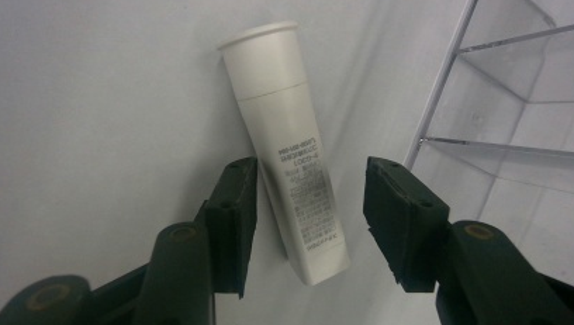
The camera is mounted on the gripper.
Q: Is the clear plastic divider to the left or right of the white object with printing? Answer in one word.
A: Right
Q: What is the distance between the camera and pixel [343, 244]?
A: 11.6 centimetres
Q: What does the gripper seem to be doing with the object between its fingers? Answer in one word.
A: Grasping
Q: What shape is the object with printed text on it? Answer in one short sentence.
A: It is long and narrow, with a slightly flared rim at one end.
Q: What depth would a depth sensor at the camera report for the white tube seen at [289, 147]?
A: 10.1 centimetres
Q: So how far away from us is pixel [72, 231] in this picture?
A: 10.0 centimetres
